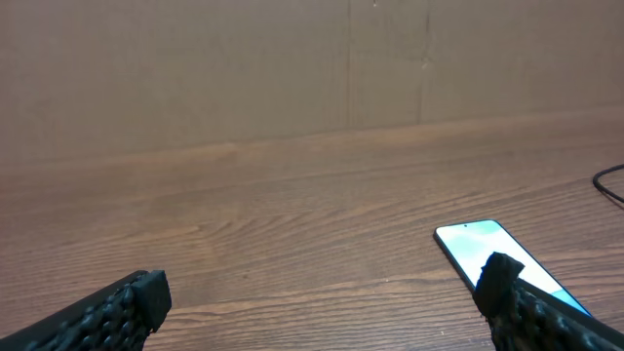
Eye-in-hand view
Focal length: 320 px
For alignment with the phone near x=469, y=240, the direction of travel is right.
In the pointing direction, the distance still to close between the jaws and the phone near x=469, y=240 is 20.2 cm.
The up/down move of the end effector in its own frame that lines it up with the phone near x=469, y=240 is 13.7 cm down.
